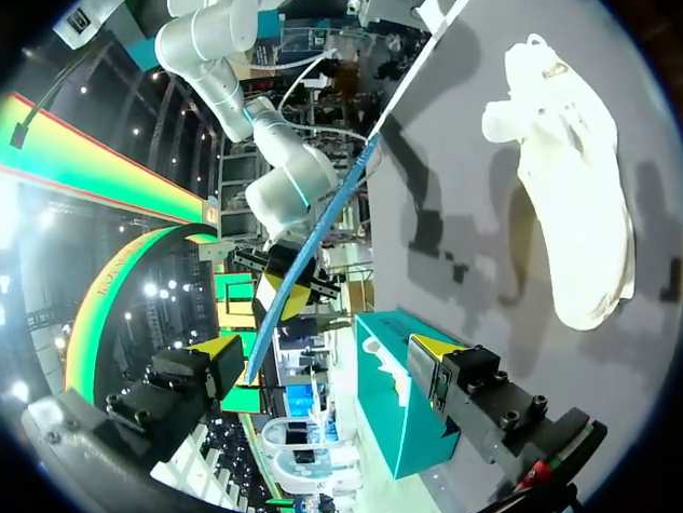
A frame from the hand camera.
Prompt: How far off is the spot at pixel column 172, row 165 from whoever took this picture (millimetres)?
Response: 4254 millimetres.

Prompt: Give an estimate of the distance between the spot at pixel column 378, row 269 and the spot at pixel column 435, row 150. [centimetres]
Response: 52.7 centimetres.

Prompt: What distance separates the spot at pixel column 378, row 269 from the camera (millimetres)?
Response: 865 millimetres.

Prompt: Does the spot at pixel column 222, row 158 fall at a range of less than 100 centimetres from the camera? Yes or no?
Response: No.

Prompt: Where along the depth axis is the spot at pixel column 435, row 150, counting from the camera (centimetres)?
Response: 41.7 centimetres.

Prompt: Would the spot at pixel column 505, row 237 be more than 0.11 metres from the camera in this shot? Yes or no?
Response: Yes.

